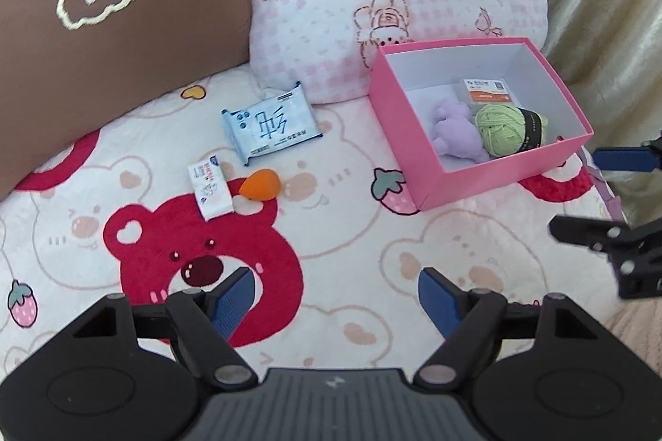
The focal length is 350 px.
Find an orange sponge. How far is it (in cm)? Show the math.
Location: (261, 185)
Endpoints: (241, 185), (281, 185)
Size in pixels = 281 - 241 = 40 px
Physical size ~ 5.0 cm
Depth = focal length * physical size / size in pixels = 350 * 5.0 / 40 = 43.8 cm
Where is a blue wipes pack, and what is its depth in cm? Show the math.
Location: (271, 127)
Endpoints: (231, 139), (311, 107)
Size in pixels = sqrt((311 - 231)**2 + (139 - 107)**2) = 86 px
Physical size ~ 11.8 cm
Depth = focal length * physical size / size in pixels = 350 * 11.8 / 86 = 48.0 cm
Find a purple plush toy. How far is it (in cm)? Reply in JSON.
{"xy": [454, 129], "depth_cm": 46.8}
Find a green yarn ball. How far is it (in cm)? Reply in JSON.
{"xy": [508, 129], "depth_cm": 43.4}
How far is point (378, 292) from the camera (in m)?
0.40
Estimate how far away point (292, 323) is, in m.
0.38
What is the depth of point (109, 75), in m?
0.40
